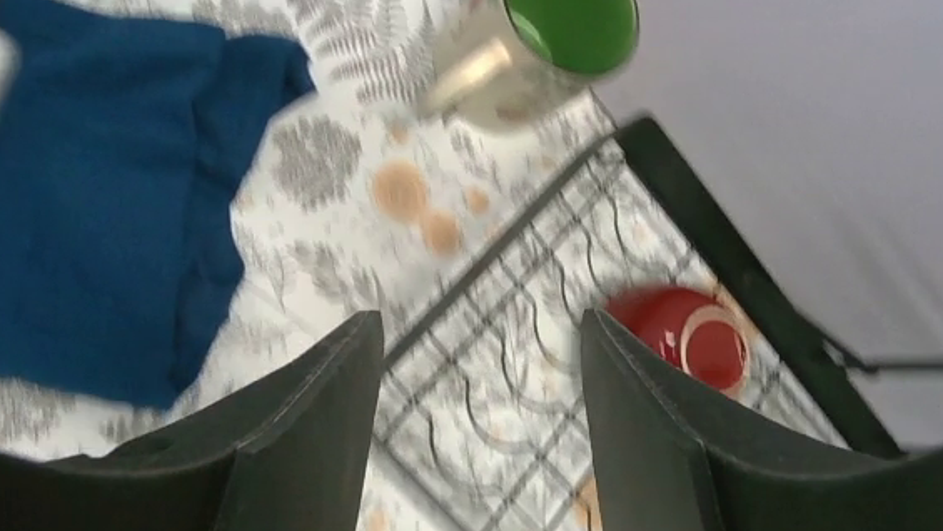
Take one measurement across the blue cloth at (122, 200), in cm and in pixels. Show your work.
True size ≈ 21.6 cm
Edges: (87, 393), (155, 21)
Size in the image = √((155 - 87)² + (393 - 21)²) = 378 px
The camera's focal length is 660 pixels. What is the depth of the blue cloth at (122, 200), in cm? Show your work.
Depth = focal length · true size / size in the image = 660 · 21.6 / 378 = 37.7 cm
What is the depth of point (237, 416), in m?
0.09
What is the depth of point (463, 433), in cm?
44.0
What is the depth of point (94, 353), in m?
0.35
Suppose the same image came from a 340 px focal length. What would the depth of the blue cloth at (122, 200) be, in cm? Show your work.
Depth = focal length · true size / size in the image = 340 · 21.6 / 378 = 19.4 cm
